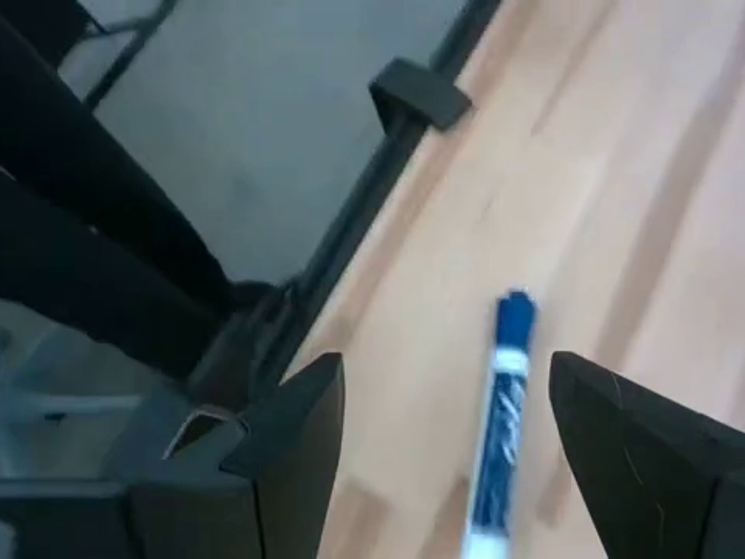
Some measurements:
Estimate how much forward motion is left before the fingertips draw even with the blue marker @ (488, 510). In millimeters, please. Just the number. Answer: 60
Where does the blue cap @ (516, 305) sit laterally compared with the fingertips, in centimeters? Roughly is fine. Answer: right 4
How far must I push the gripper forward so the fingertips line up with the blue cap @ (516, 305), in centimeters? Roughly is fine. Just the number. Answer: 11
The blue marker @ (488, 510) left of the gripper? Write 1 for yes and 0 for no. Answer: 0
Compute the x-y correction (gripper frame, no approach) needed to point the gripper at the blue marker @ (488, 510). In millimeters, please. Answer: right 25 / down 100
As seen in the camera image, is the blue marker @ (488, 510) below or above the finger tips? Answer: below
